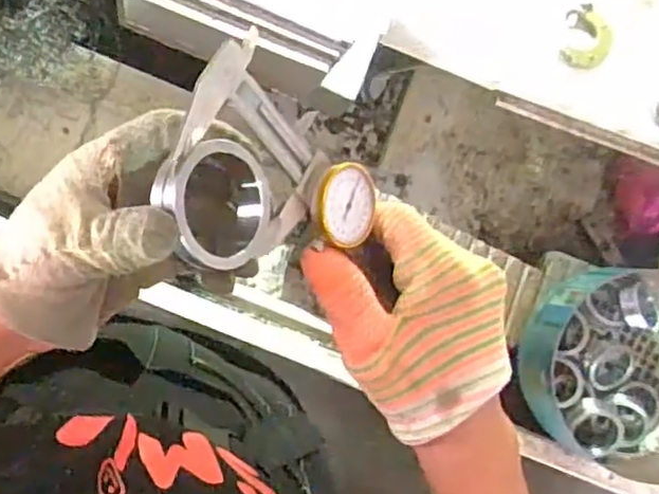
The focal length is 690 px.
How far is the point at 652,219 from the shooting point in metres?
0.904

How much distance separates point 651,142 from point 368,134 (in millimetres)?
310

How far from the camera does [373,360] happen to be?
326mm

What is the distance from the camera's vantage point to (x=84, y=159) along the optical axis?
11.17 inches

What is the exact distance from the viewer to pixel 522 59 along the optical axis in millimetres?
695

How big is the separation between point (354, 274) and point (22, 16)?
0.549 m

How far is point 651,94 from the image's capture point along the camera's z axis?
0.698m

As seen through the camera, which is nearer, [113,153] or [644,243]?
[113,153]

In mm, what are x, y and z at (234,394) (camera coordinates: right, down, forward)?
(-71, 106, 501)

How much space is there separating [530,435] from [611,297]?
0.164 meters

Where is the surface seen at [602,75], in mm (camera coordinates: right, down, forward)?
(254, -165, 700)

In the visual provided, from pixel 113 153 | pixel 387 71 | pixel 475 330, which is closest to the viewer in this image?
pixel 113 153

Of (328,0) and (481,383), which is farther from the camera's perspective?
(328,0)

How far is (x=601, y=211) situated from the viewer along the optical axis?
0.933 metres

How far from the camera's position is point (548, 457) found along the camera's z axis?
2.485 ft

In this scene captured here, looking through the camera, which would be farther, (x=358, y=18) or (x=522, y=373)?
(x=522, y=373)

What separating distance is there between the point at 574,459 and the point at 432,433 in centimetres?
46.4

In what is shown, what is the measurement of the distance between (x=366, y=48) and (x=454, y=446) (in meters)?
0.390

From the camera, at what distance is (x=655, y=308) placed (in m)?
0.781

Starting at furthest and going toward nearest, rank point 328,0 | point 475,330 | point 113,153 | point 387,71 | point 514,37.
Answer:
point 387,71 → point 514,37 → point 328,0 → point 475,330 → point 113,153

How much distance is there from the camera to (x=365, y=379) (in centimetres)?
32.7

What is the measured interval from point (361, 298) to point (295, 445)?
263mm

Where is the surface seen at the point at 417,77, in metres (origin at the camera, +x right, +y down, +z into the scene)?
(0.107, -0.215, 0.892)
